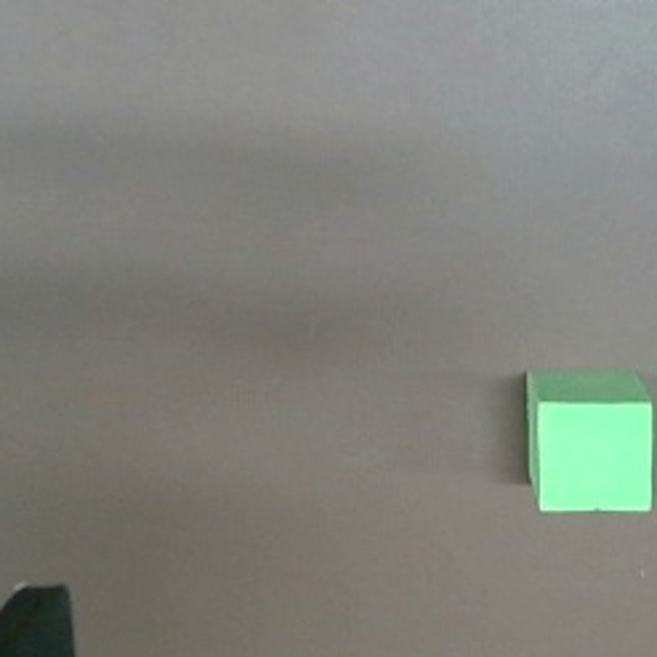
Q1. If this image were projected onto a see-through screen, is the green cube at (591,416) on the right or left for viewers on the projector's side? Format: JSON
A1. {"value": "right"}

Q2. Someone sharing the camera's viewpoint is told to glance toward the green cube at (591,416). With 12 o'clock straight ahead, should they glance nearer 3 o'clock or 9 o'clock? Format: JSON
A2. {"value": "3 o'clock"}

